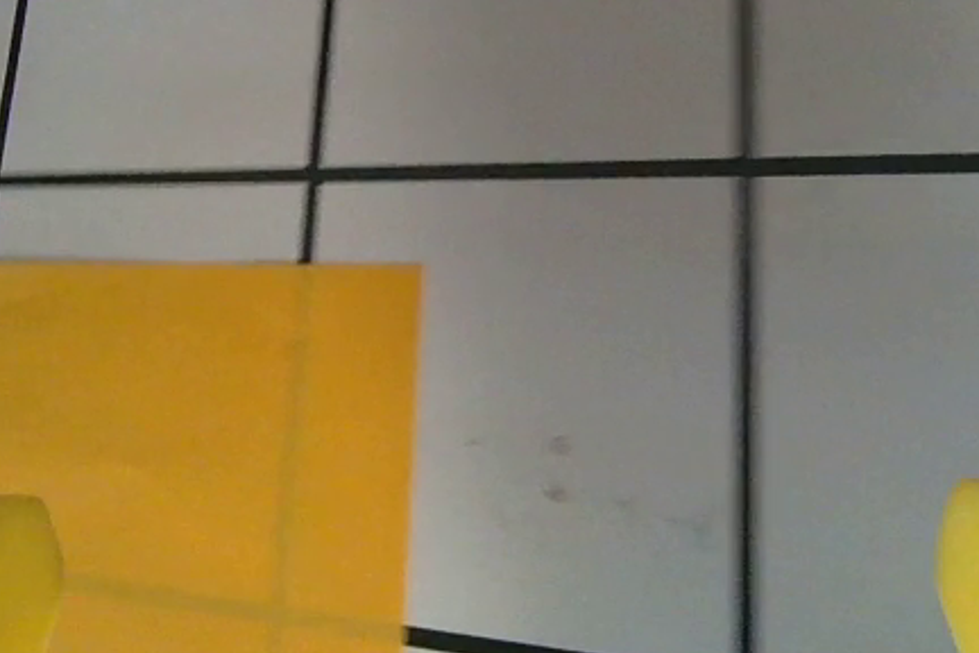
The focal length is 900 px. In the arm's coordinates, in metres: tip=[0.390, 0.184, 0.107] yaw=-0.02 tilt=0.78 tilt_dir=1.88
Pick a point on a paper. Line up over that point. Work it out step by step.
Paper: at (207, 418)
Going straight down, the gripper lands at: (631, 493)
Error right in the picture: about -0.099 m
Error up in the picture: about 0.017 m
Picture right, in the arm's axes = (cos(yaw), sin(yaw)) = (cos(-0.02), sin(-0.02)) = (1.000, -0.020)
Picture up, in the arm's axes = (-sin(yaw), cos(yaw)) = (0.020, 1.000)
Move = error right * picture right + error up * picture up = -0.099 * (1.000, -0.020) + 0.017 * (0.020, 1.000) = (-0.099, 0.019) m
New position = tip + move = (0.390, 0.184) + (-0.099, 0.019) = (0.291, 0.203) m
Distance to move = sqrt((-0.099)^2 + 0.019^2) = 0.101 m
Lined up to begin with (within 0.02 m)? 0.101 >= 0.02, so no
